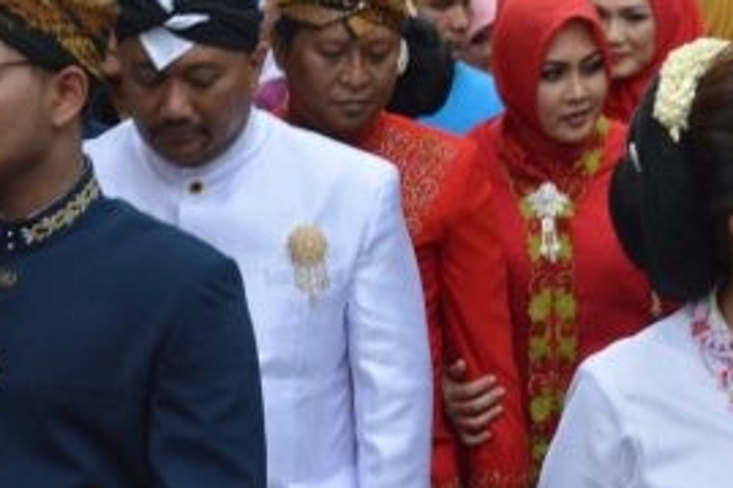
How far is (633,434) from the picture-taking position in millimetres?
3316

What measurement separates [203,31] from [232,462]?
1311 mm

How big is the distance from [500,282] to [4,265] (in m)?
1.87

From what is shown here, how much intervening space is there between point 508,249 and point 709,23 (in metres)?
2.61

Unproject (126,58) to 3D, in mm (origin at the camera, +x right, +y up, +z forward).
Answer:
(-474, 366, 4594)

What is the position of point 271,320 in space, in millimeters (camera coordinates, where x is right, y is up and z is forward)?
(-186, -149, 4536)

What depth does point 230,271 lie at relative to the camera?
3521mm

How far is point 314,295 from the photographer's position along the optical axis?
454 cm

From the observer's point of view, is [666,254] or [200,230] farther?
[200,230]

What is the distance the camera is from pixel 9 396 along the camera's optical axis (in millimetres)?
3416

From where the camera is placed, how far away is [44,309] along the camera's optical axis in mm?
3452

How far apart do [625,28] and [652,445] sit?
3372mm

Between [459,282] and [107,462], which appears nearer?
[107,462]

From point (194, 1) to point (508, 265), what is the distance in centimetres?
113

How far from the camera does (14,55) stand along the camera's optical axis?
139 inches

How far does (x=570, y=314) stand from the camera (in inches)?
208

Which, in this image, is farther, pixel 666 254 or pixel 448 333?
pixel 448 333

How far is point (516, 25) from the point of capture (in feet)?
18.2

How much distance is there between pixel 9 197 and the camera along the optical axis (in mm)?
3550

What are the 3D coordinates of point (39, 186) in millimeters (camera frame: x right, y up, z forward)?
(-499, 87, 3552)

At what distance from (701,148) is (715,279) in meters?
0.20
